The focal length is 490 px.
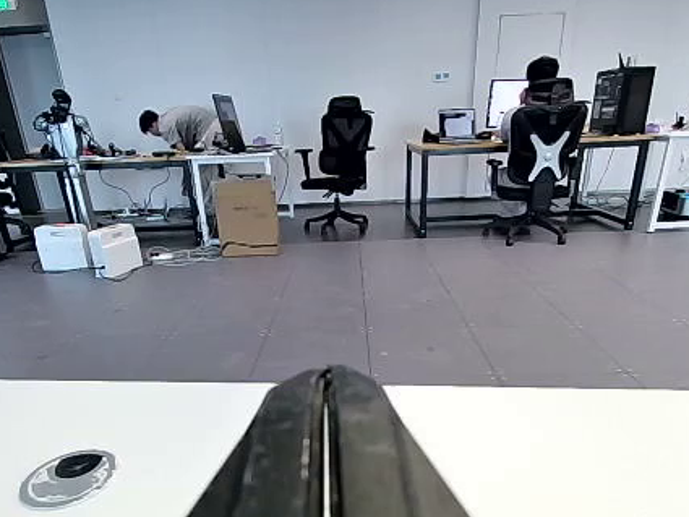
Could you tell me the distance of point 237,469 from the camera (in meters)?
0.064

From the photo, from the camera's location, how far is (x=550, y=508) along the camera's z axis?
0.801 feet

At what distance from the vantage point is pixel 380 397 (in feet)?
0.256

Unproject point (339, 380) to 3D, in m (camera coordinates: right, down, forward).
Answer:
(-0.001, 0.021, 0.083)

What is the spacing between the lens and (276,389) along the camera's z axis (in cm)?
8.2

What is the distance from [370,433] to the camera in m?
0.069

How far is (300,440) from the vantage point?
0.224 ft

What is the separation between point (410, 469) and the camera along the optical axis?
6.3 centimetres

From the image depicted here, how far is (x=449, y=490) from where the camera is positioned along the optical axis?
0.063 meters

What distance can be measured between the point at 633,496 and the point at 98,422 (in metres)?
0.340

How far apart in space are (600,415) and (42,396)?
407 millimetres

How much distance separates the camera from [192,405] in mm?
350

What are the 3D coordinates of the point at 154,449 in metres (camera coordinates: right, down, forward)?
(-0.123, 0.124, 0.305)

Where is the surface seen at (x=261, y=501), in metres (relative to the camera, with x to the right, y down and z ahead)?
(-0.010, 0.031, 0.058)
